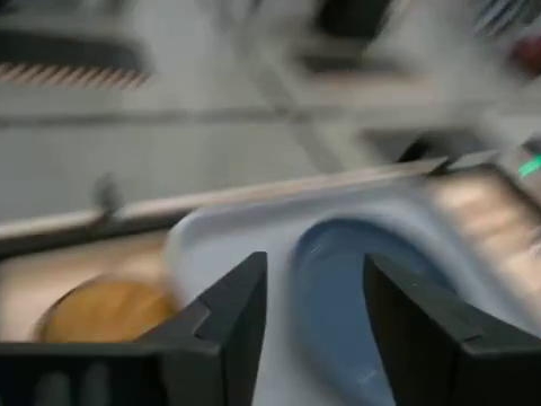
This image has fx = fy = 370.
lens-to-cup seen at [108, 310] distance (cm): 34.9
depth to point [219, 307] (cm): 7.0
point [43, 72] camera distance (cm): 184.8
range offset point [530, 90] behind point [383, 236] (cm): 346.8
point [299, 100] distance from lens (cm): 249.8
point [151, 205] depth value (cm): 44.4
